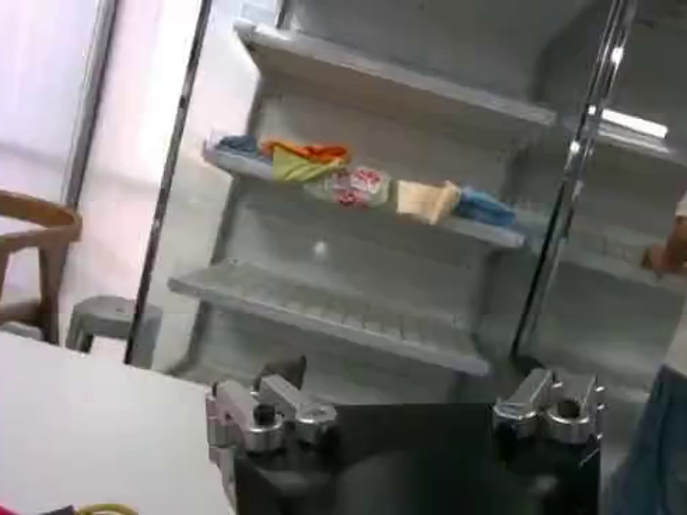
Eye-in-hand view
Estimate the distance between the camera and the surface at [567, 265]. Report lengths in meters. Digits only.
1.15
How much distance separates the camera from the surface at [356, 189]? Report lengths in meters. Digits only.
1.21
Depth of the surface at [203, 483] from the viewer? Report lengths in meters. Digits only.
0.40
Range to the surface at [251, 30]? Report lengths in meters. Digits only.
1.21
